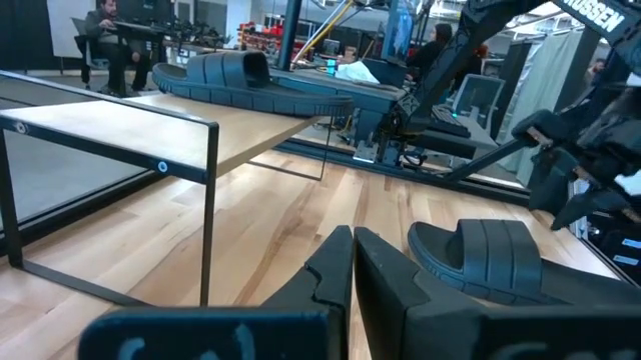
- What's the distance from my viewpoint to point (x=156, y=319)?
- Estimated at 3.4 cm.
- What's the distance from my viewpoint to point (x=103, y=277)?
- Estimated at 34.0 cm.
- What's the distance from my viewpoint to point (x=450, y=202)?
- Estimated at 66.3 cm.
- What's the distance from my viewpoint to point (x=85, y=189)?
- Estimated at 45.3 cm.
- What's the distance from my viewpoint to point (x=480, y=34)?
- Estimated at 55.8 cm.
